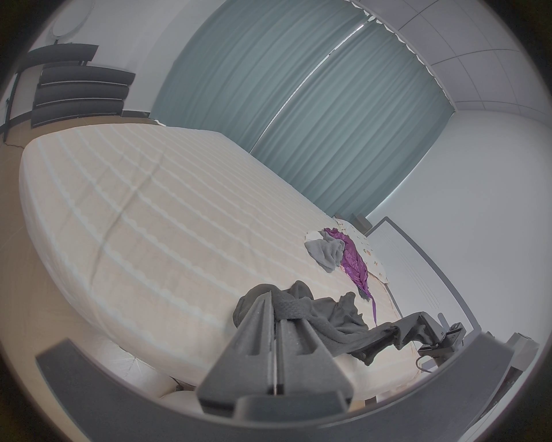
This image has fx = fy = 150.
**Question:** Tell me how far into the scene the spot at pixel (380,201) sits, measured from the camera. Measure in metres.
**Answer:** 1.729 metres

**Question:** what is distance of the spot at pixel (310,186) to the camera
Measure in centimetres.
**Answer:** 175.0 centimetres

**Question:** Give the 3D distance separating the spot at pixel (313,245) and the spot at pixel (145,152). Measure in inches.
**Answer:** 29.9 inches

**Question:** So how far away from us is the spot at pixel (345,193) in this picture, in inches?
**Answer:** 68.5 inches

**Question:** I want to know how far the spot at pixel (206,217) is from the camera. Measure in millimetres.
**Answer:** 396 millimetres

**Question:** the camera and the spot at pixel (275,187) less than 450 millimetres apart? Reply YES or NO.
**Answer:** NO

